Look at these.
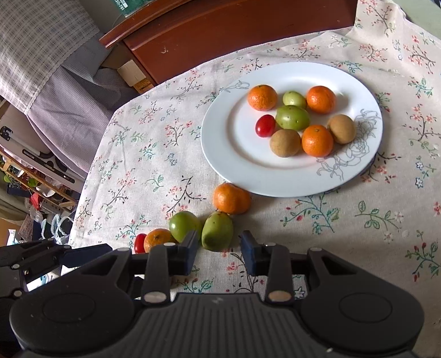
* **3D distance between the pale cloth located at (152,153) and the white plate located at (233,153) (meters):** 0.14
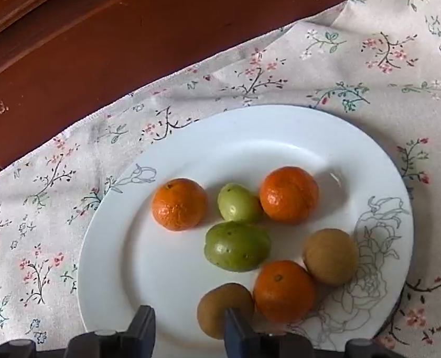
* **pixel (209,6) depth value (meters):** 0.32
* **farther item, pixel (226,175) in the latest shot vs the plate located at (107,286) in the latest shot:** pixel (226,175) in the latest shot
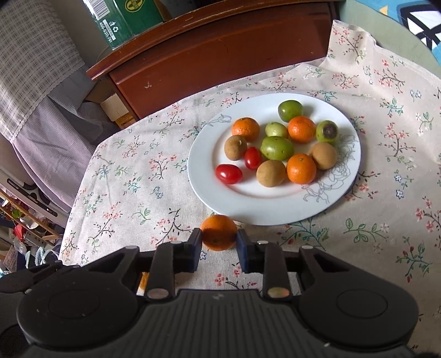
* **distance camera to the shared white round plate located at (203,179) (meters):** 0.22
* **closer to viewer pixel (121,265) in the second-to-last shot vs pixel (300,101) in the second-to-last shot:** pixel (121,265) in the second-to-last shot
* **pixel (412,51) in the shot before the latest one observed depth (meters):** 0.28
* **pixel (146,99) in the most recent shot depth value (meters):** 0.37
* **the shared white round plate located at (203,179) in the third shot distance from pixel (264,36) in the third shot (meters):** 0.27
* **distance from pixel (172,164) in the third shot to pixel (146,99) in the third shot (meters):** 0.18
